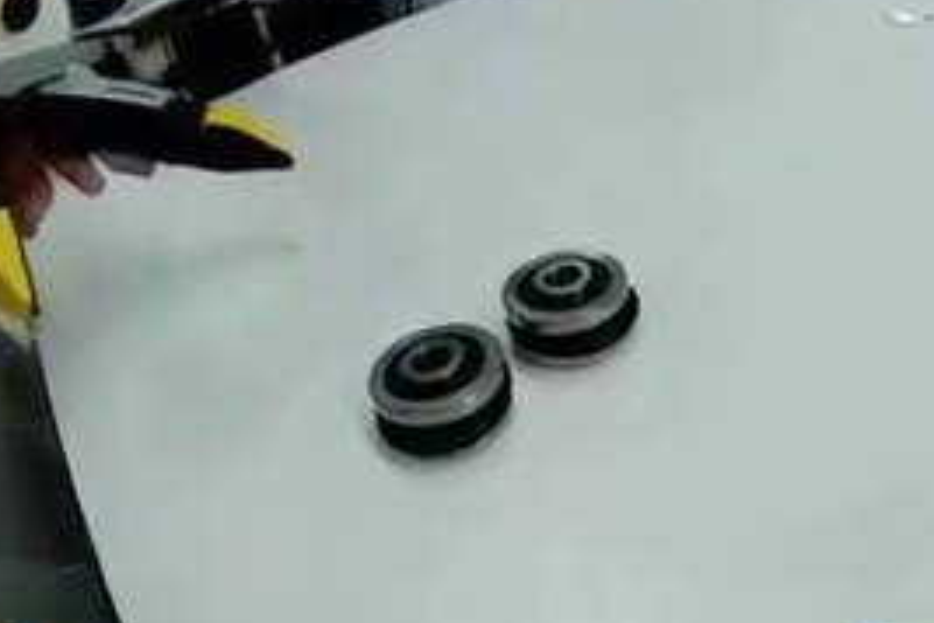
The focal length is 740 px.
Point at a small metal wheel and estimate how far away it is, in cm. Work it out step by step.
Location: (442, 386)
Edges: (376, 412), (509, 367)
Apparent size = √((509 − 376)² + (412 − 367)²) = 140 px
Actual size ≈ 4.0 cm
Depth = focal length × actual size ÷ apparent size = 740 × 4.0 ÷ 140 = 21.1 cm
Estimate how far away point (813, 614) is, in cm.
13.9
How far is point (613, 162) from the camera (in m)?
0.342
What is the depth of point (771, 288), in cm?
23.5
